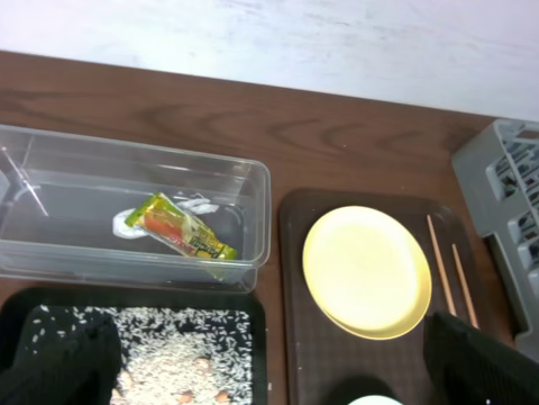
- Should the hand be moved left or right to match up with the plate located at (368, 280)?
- Right
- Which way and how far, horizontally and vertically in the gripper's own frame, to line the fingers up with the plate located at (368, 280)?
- Right 13.7 cm, down 24.1 cm
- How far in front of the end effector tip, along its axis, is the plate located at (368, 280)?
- Approximately 32.9 cm
